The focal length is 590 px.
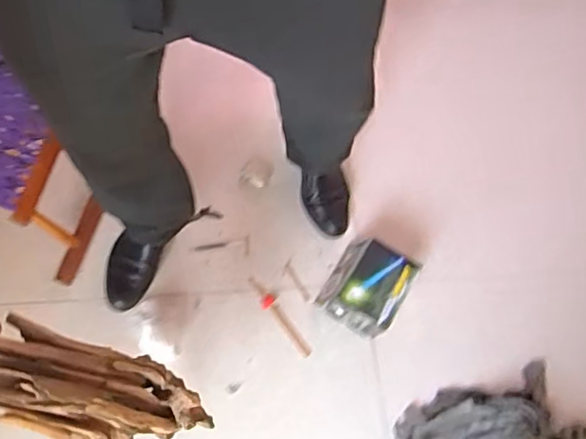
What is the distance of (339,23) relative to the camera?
0.677m

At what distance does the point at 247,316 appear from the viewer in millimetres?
1231

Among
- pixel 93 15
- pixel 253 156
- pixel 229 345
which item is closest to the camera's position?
pixel 93 15

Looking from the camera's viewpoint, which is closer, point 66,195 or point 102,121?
point 102,121

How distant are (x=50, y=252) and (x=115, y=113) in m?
0.722

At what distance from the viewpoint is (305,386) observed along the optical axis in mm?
1185

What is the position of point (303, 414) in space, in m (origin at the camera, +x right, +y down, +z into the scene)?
(0.016, 0.397, 1.162)

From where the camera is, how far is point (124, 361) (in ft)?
2.418

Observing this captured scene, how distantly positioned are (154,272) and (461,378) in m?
0.681

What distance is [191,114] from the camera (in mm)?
1323

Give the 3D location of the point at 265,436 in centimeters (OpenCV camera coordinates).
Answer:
(-5.7, 43.2, 112.3)

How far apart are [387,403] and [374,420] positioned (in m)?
0.046

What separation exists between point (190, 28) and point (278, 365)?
0.756m

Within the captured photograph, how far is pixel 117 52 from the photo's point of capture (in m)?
0.627

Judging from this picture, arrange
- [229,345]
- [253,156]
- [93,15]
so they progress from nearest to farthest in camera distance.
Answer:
[93,15]
[229,345]
[253,156]

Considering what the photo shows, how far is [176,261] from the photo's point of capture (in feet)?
4.071

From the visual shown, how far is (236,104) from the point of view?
1362 millimetres

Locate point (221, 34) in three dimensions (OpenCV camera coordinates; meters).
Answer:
(-0.080, -0.189, 0.640)

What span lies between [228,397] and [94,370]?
0.498 metres

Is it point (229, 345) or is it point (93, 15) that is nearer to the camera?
point (93, 15)

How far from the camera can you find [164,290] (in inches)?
47.50

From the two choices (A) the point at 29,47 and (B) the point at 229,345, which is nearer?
(A) the point at 29,47

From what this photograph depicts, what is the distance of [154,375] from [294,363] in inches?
18.55
